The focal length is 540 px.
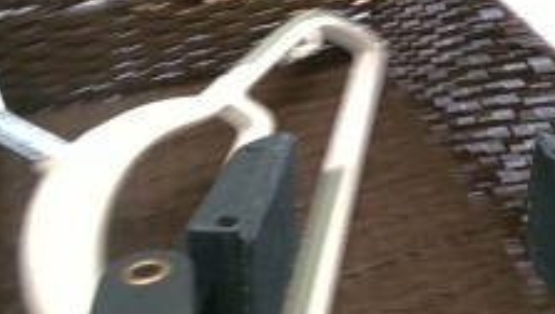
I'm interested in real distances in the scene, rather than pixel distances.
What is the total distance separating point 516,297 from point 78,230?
0.684ft

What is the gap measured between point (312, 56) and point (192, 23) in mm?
91

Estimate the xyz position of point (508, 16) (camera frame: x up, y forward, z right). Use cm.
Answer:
(6.6, 23.9, 10.8)

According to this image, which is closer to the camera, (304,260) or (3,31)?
(304,260)

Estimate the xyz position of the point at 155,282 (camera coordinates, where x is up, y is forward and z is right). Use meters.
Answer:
(-0.015, 0.069, -0.014)

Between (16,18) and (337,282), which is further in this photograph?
(16,18)

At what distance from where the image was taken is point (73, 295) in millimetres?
212

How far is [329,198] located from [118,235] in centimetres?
11.7

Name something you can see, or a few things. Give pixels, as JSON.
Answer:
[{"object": "cream hanger", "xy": [329, 170]}]

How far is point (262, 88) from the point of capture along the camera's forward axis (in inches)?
15.10

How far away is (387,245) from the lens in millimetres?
293

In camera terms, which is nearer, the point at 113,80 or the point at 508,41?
the point at 508,41

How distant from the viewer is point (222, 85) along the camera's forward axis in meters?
0.300

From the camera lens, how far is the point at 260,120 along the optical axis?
0.300m

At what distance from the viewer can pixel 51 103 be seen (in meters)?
0.376

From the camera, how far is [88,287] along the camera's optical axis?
213 mm

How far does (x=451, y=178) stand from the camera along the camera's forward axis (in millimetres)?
321

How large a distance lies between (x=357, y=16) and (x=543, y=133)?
0.641 ft
